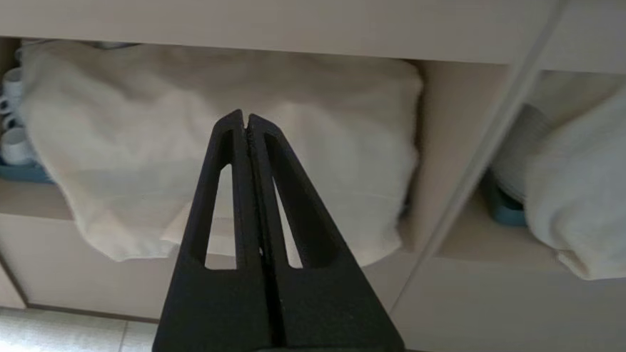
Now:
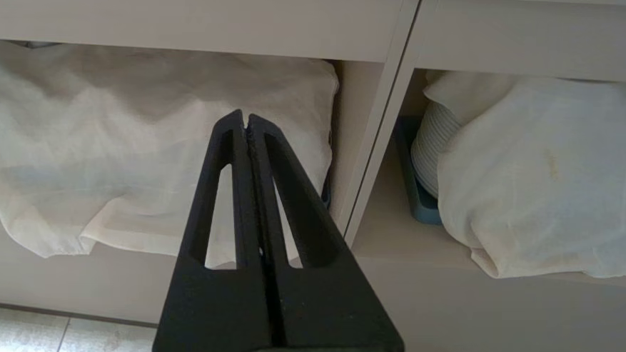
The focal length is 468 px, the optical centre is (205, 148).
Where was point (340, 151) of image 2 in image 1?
[428, 153]
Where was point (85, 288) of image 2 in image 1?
[151, 291]
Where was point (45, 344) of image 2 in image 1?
[105, 348]
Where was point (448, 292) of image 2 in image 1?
[530, 293]
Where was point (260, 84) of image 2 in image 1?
[345, 86]
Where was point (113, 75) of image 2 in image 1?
[195, 77]
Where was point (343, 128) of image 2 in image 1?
[434, 130]
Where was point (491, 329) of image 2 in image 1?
[567, 330]
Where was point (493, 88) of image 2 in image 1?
[594, 89]
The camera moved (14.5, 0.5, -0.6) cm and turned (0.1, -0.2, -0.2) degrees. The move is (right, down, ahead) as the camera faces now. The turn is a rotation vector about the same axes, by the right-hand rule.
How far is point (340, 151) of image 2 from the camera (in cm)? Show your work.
In image 1: (428, 153)
Lens distortion: small
Corrected for the turn = (428, 153) rotated by (-0.1, 0.2, 0.2) degrees = (430, 155)
Disparity in x = 430 - 340 = 90 px
Pixels from centre = 430 - 205 = 225 px
Depth = (focal length * move right - pixels from centre * move ahead) / disparity = (468 * 14.5 - 225 * (-0.6)) / 90 = (6786 - (-135)) / 90 = 6921 / 90 = 76.9 cm
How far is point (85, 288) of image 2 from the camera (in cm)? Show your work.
In image 1: (151, 291)
Lens distortion: small
Corrected for the turn = (151, 291) rotated by (-0.1, 0.2, 0.2) degrees = (152, 292)
Disparity in x = 152 - 85 = 67 px
Pixels from centre = 152 - 205 = -53 px
Depth = (focal length * move right - pixels from centre * move ahead) / disparity = (468 * 14.5 - (-53) * (-0.6)) / 67 = (6786 - 31.8) / 67 = 6754.2 / 67 = 100.8 cm
